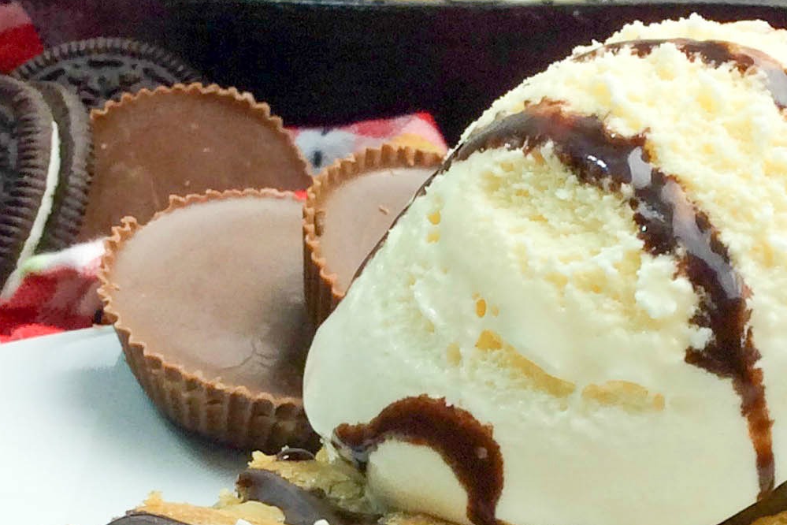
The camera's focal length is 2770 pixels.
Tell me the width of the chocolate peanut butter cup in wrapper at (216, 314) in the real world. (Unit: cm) My estimate is 3.4 cm.
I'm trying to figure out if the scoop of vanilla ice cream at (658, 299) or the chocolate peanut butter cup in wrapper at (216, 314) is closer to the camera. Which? Should be the scoop of vanilla ice cream.
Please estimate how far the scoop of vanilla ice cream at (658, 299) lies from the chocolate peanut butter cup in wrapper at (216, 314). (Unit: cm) roughly 9.1 cm
